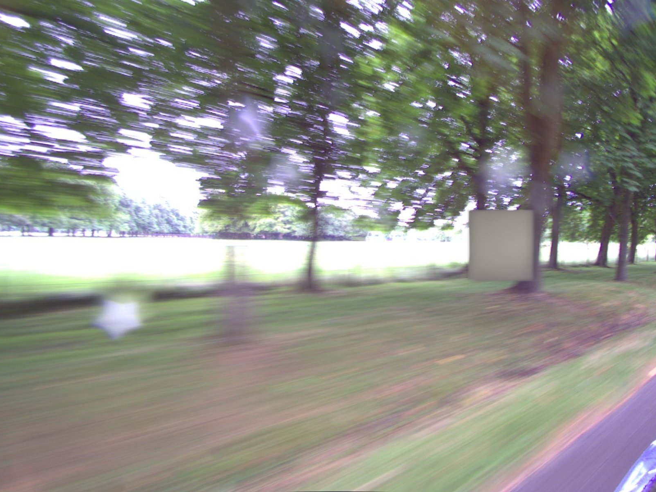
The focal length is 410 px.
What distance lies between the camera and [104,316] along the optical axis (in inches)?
325

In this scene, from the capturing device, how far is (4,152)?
30.7 feet

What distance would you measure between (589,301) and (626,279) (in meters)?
8.53

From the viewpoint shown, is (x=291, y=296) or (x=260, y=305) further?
(x=291, y=296)

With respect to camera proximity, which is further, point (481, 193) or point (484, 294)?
point (481, 193)

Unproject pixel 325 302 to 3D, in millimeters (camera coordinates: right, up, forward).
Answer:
(-60, -1393, 10445)

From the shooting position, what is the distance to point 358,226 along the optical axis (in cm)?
1542

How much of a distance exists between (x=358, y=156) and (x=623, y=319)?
30.2ft

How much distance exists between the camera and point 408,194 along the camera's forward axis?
60.6ft

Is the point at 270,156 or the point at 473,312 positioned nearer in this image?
the point at 473,312

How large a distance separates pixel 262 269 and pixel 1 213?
8.34 m

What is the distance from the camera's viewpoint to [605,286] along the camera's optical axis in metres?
14.0

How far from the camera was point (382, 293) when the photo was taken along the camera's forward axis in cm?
1245

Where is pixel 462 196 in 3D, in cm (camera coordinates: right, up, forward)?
(793, 282, 2370)

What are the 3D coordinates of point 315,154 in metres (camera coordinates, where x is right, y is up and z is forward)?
(-0.38, 2.71, 12.53)

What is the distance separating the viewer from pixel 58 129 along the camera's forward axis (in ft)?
33.1

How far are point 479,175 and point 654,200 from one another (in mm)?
29519

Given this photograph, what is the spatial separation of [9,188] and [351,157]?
353 inches

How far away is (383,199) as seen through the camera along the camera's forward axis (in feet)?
50.0

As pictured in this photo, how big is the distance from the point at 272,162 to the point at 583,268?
69.0 ft

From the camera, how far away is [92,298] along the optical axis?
9.36 m

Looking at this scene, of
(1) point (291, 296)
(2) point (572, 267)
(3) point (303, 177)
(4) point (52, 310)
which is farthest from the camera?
(2) point (572, 267)

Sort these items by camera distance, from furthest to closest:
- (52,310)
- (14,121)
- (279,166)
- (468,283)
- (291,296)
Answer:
(279,166), (468,283), (291,296), (52,310), (14,121)
